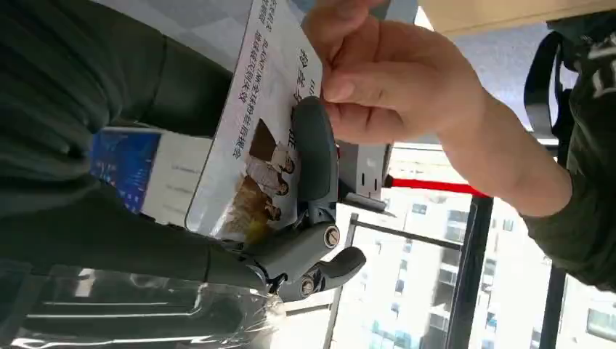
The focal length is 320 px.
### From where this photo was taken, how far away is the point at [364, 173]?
1.169 m

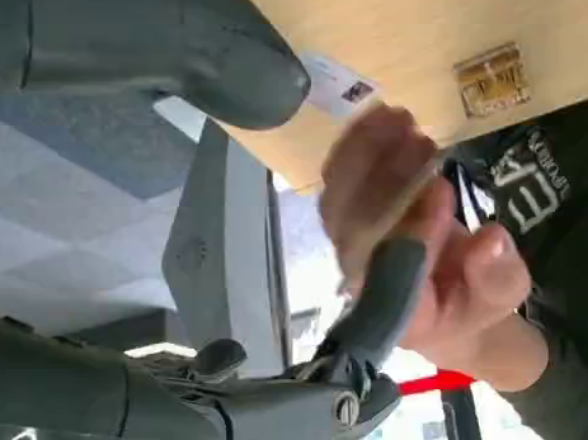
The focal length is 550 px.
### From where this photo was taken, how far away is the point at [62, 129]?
1.789 m

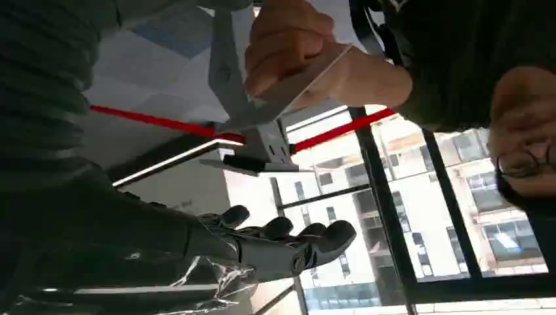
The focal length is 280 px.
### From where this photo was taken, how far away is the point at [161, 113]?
2.989 m

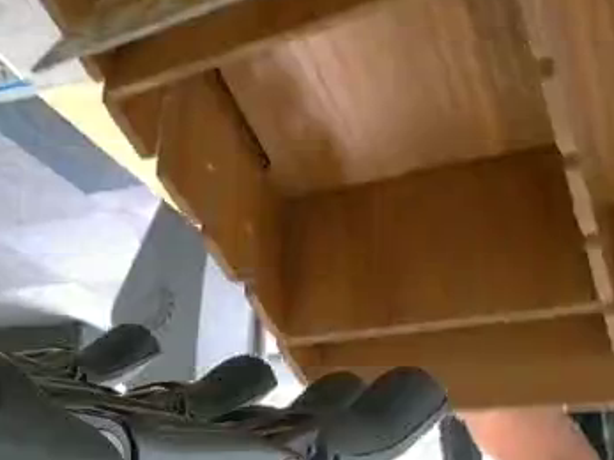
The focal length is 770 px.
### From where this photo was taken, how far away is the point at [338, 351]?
0.266 m

